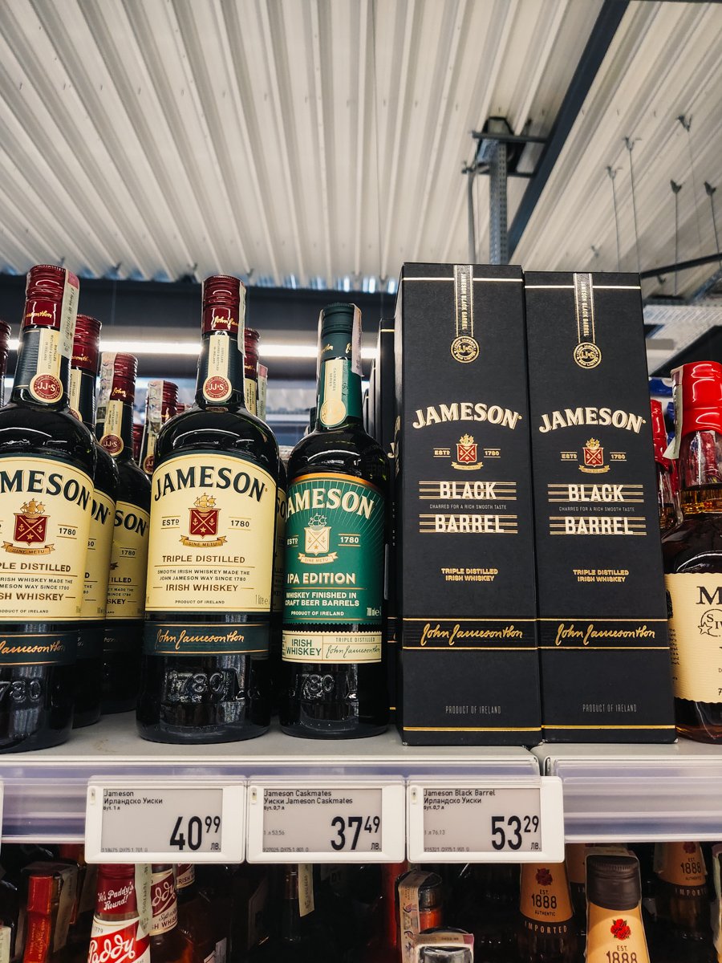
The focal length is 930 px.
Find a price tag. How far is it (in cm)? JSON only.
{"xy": [164, 820], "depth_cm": 52.2}
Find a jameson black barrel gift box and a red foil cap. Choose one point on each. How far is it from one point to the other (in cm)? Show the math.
Jameson black barrel gift box: pixel (464, 506), depth ≈ 60.7 cm
Red foil cap: pixel (45, 295), depth ≈ 63.9 cm
Difference across the image ≈ 31.9 cm
Depth difference = 63.9 − 60.7 = 3.2 cm
Total distance = √(difference across the image² + depth difference²) = √(31.9² + 3.2²) = 32.1 cm
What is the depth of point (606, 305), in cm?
64.4
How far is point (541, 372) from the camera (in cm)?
63.4
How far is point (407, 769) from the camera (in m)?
0.535
